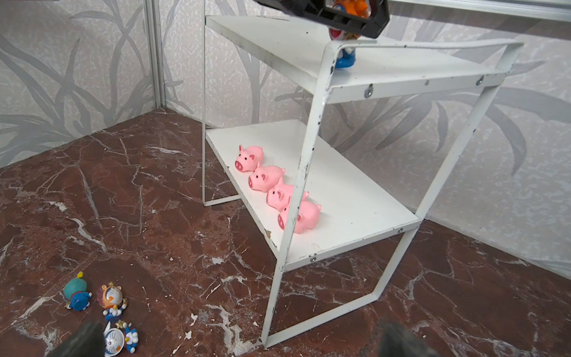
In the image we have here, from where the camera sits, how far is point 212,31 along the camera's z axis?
30.01 inches

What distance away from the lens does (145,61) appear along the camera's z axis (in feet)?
2.81

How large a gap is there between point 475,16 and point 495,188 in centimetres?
31.0

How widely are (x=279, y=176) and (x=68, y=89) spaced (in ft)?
2.28

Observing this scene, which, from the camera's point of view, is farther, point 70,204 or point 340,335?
point 70,204

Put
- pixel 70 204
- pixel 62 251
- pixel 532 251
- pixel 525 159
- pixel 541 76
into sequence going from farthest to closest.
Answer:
1. pixel 532 251
2. pixel 525 159
3. pixel 541 76
4. pixel 70 204
5. pixel 62 251

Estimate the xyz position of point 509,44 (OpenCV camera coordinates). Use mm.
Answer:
(191, -110, 281)

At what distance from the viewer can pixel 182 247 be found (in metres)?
0.48

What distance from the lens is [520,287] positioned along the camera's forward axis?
56.6 cm

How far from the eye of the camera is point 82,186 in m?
0.55

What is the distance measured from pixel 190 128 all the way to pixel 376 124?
51.8 centimetres

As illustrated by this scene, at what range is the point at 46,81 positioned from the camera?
619 millimetres

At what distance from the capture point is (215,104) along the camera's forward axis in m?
0.87

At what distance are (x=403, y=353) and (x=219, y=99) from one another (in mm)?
849

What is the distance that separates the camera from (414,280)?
0.53m

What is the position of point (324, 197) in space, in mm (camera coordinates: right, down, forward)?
(48, 24, 389)

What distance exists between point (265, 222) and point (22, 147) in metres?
0.73

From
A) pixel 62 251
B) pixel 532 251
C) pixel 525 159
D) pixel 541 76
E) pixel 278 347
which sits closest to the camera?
pixel 278 347

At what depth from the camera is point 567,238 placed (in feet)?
2.03

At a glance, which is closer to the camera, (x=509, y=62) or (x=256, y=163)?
(x=509, y=62)

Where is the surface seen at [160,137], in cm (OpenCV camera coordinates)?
(-36.5, -11.1, 75.8)

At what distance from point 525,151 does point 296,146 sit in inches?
16.67
